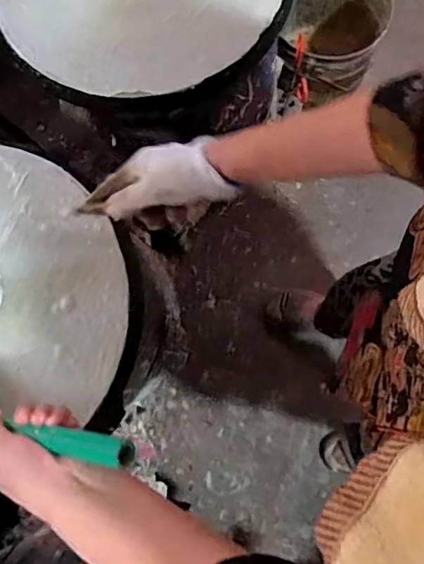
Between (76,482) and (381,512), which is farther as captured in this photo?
(76,482)

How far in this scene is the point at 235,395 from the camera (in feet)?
4.714

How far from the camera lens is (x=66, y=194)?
0.613 m

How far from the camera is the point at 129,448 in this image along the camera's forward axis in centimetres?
40.9

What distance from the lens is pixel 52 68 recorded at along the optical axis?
644mm

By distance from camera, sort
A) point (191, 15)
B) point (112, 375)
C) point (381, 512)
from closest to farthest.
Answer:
point (381, 512), point (112, 375), point (191, 15)

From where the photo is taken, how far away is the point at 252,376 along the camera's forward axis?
1434 millimetres

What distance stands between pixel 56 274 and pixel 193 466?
0.982 metres

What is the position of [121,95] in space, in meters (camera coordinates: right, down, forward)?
(-0.111, -0.231, 0.634)

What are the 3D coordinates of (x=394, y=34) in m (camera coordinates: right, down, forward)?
(0.557, -0.757, 1.514)

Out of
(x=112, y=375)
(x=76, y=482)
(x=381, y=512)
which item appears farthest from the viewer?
(x=112, y=375)

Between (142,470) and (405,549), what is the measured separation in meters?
0.805

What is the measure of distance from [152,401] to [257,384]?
27.7cm

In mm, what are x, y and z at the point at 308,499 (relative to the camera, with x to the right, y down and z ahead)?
(251, 550, 1421)

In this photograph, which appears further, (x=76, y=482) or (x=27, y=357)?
(x=27, y=357)

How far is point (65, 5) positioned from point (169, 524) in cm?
59.9

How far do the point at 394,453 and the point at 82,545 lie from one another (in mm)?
260

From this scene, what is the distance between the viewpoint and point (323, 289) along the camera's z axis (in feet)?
4.628

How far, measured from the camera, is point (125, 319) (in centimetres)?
59.2

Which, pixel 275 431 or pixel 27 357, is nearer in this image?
pixel 27 357

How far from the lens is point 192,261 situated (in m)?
1.460

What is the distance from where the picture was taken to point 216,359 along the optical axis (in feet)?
4.712

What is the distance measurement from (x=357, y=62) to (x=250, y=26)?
2.176ft
